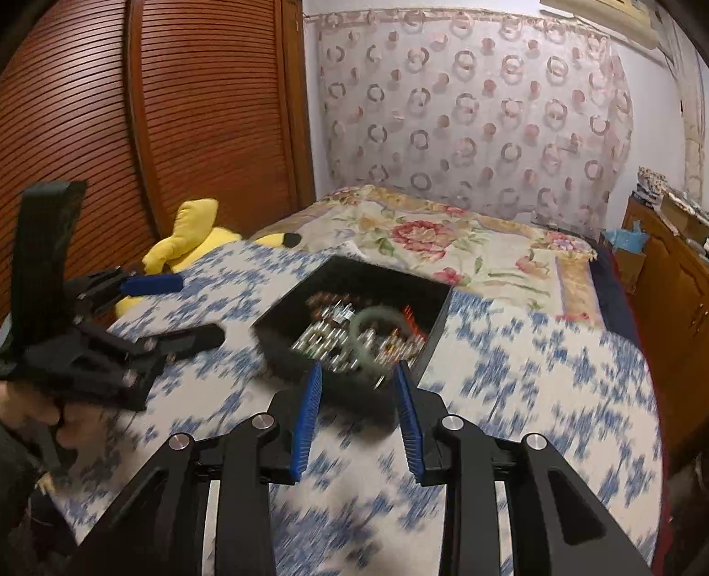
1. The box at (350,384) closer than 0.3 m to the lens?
yep
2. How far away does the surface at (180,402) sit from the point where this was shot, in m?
From where the picture was taken, the surface at (180,402) is about 0.213 m away.
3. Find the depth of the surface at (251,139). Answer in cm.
The surface at (251,139) is at a depth of 99.5 cm.
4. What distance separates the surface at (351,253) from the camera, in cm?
Seen from the camera, the surface at (351,253) lies at a depth of 88.7 cm.
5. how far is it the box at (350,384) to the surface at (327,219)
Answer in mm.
The box at (350,384) and the surface at (327,219) are 1034 mm apart.
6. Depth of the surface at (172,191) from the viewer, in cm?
In camera coordinates, the surface at (172,191) has a depth of 74.4 cm.
